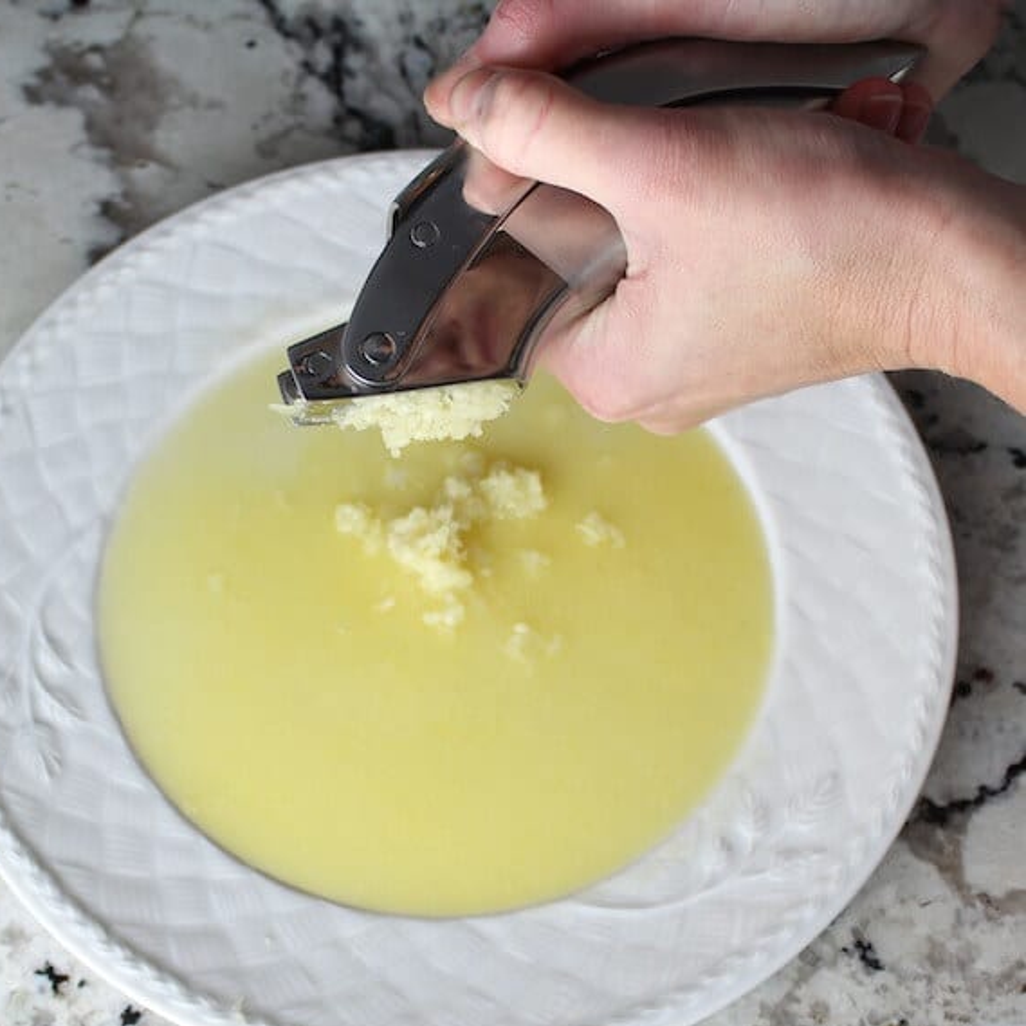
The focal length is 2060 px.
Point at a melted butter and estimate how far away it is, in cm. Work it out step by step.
Location: (408, 700)
Edge pixels: (100, 635), (765, 668)
Size in pixels = √((765 - 100)² + (668 - 635)²) = 666 px
Actual size ≈ 17.1 cm
Distance from the camera = focal length · actual size / size in pixels = 2060 · 17.1 / 666 = 52.9 cm
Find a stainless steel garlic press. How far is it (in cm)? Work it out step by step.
Location: (534, 229)
Edge pixels: (291, 403), (907, 45)
Size in pixels = √((907 - 291)² + (403 - 45)²) = 712 px
Actual size ≈ 16.3 cm
Distance from the camera = focal length · actual size / size in pixels = 2060 · 16.3 / 712 = 47.2 cm
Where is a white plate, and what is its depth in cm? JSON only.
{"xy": [316, 947], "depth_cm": 49.6}
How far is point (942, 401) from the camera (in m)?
0.574
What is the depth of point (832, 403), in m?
0.543
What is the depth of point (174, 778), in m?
0.514
